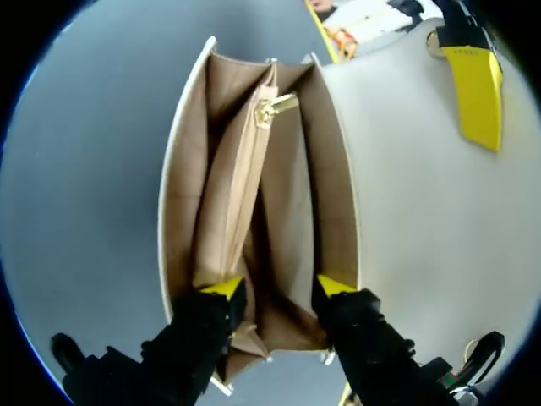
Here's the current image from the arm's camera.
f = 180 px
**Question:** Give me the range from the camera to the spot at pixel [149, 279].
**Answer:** 12.6 cm

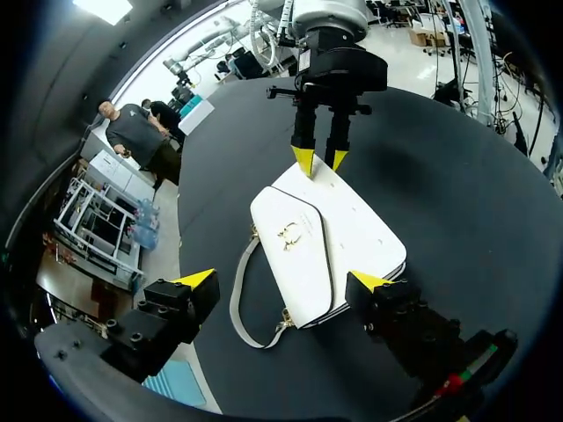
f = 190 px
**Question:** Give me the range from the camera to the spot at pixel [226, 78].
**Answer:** 412.8 cm

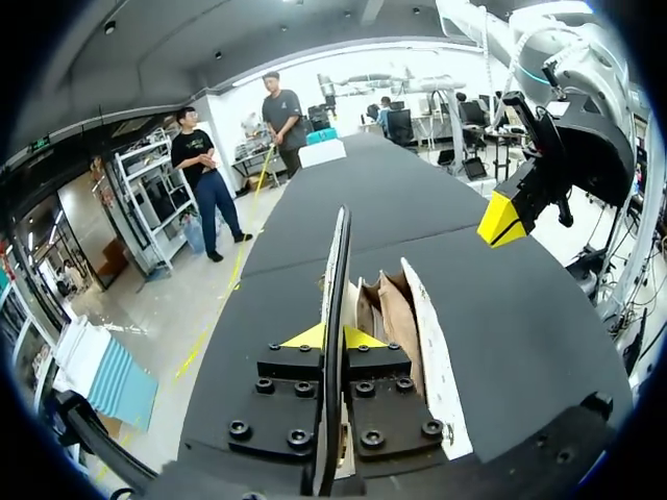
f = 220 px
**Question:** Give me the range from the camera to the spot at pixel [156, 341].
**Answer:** 152.6 cm

